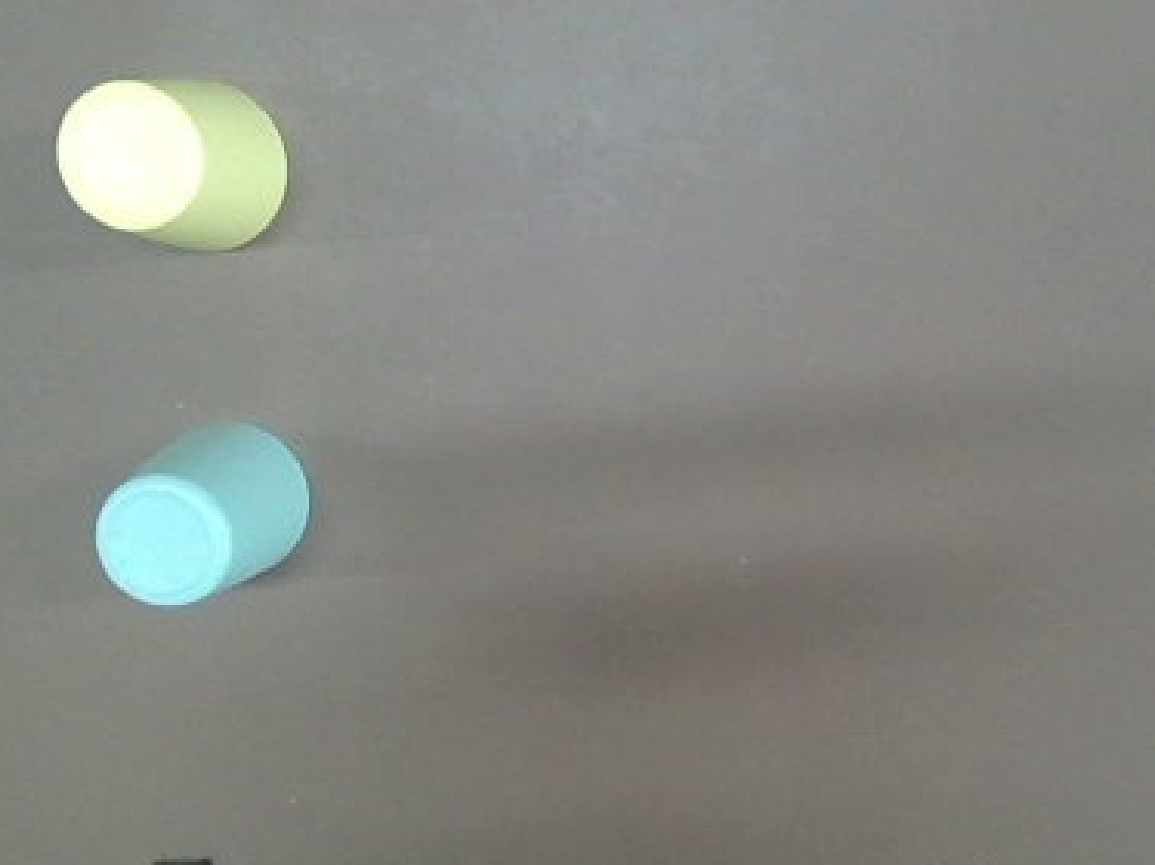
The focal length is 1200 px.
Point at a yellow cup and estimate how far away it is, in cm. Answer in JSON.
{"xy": [168, 162], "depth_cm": 46.0}
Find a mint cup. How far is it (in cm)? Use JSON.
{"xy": [208, 517], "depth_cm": 48.3}
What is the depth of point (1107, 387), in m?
0.560
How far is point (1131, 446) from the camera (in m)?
0.565
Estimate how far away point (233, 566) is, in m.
0.496
